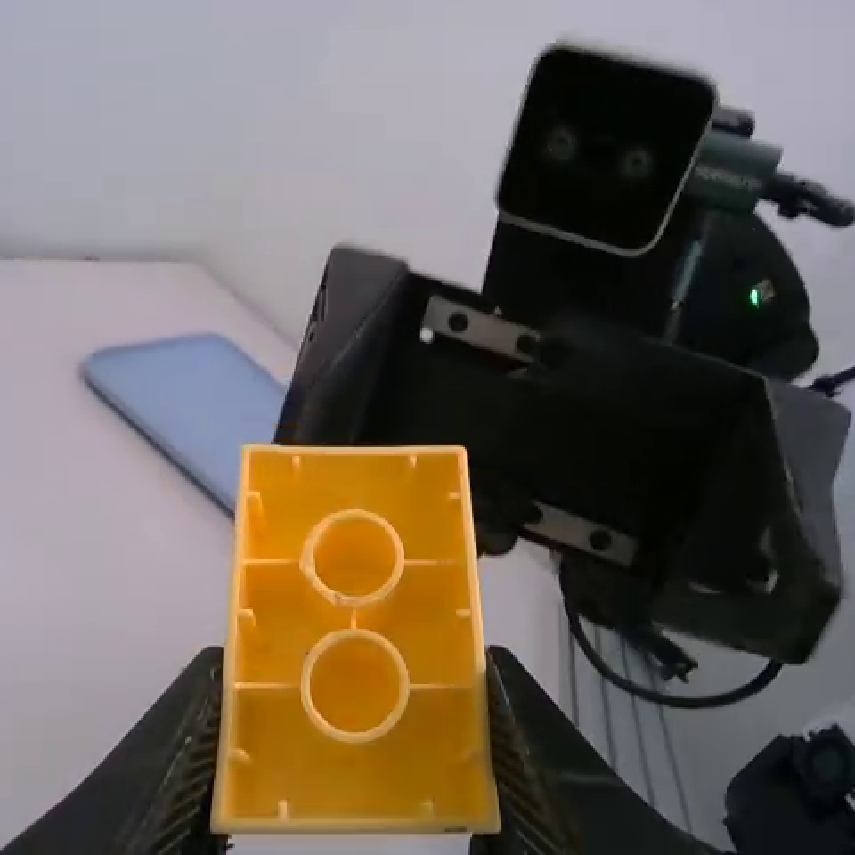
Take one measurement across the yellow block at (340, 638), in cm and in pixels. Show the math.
True span ≈ 3.1 cm
Endpoints: (229, 639), (484, 637)
Apparent span = √((484 - 229)² + (639 - 637)²) = 255 px
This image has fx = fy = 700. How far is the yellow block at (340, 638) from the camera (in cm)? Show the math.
Depth = focal length · true span / apparent span = 700 · 3.1 / 255 = 8.5 cm
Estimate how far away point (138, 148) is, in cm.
73.4
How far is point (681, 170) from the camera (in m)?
0.17
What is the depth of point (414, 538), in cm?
9.5
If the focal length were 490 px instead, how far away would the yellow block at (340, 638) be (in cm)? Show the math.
Depth = focal length · true span / apparent span = 490 · 3.1 / 255 = 6.0 cm
